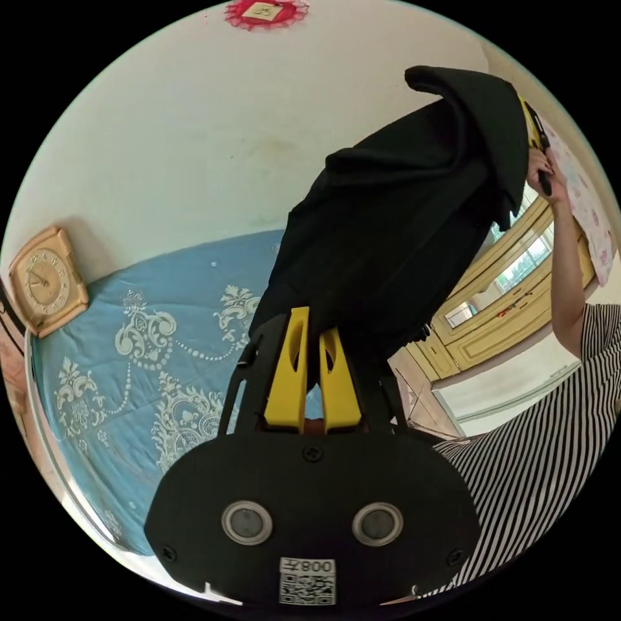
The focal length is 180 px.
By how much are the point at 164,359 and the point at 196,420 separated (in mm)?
188

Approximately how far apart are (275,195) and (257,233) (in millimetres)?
204

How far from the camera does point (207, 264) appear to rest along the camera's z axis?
60.7 centimetres

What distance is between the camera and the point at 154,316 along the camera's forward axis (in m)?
0.43

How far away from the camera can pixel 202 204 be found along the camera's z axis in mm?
505

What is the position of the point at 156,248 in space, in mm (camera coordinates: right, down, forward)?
(-571, -247, 492)

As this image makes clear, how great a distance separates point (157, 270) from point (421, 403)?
6.901 ft

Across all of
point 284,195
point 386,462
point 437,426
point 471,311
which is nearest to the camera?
point 386,462

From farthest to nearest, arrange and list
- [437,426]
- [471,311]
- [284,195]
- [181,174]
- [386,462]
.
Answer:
1. [437,426]
2. [471,311]
3. [284,195]
4. [181,174]
5. [386,462]

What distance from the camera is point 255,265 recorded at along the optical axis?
70.6 cm

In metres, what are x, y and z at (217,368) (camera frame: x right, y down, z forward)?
(-0.271, 0.148, 0.462)

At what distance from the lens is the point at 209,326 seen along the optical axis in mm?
509

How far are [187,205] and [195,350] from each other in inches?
19.04

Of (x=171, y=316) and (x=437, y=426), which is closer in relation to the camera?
(x=171, y=316)

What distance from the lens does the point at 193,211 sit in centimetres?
50.0

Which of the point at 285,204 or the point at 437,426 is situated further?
the point at 437,426

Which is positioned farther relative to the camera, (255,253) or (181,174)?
(255,253)

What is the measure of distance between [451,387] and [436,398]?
0.979ft

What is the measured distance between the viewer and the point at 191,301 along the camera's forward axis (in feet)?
1.69

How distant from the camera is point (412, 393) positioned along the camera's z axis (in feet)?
4.73

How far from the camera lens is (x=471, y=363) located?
123.3cm

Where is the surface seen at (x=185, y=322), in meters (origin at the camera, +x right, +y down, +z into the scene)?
(-0.389, 0.020, 0.476)

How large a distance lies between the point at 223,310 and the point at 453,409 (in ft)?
7.19
